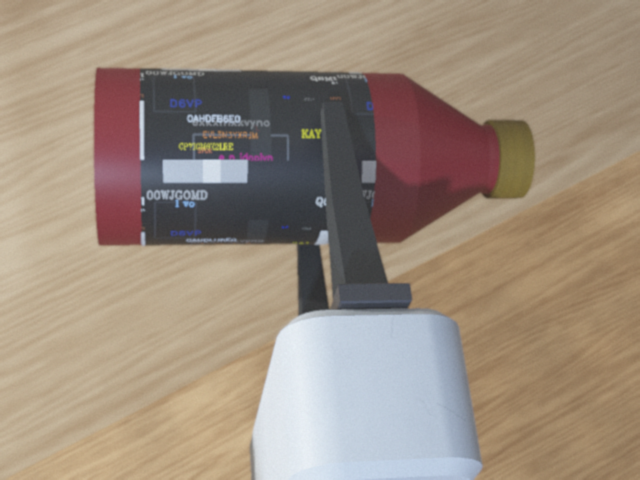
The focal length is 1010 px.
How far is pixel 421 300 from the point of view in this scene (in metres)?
0.72

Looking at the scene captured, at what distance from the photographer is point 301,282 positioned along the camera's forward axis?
15.06 inches

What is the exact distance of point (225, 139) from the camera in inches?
13.23

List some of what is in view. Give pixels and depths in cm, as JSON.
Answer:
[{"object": "bottle", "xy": [270, 155], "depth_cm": 33.8}]

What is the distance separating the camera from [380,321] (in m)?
0.28

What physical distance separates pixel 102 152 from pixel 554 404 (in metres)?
0.44

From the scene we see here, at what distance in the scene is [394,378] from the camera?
0.876 ft

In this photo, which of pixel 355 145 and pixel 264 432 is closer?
pixel 264 432

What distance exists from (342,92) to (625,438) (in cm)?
41.9

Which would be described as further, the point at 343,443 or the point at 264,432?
the point at 264,432

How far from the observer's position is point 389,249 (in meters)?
1.62

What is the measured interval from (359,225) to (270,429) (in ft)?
0.22

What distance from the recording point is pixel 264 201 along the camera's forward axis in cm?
34.3

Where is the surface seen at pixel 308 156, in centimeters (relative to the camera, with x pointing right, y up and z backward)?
(-0.4, 2.8, -34.0)

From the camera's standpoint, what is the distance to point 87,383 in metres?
1.51

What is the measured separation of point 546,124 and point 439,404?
1.54 m

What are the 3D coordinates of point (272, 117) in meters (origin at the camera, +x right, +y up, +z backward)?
(-0.016, 0.041, -0.340)

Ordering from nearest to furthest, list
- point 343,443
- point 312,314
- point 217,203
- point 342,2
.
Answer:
point 343,443
point 312,314
point 217,203
point 342,2
